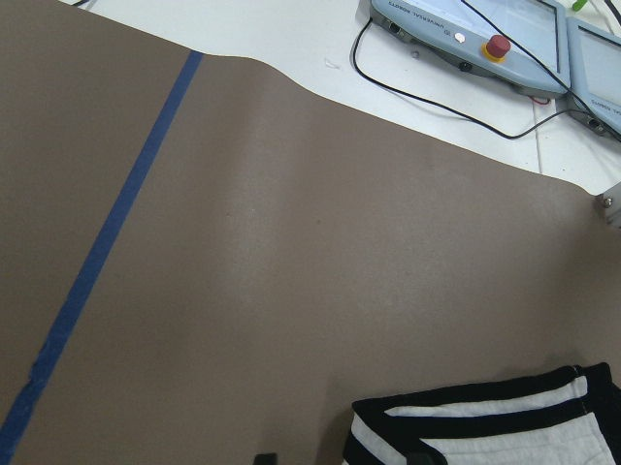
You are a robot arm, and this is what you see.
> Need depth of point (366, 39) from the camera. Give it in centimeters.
59.1cm
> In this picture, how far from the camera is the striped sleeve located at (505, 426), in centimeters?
27.2cm
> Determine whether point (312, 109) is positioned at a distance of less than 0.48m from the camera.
yes
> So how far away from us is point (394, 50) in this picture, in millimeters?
596mm
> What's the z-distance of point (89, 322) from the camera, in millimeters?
240mm
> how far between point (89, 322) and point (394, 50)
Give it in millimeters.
513mm
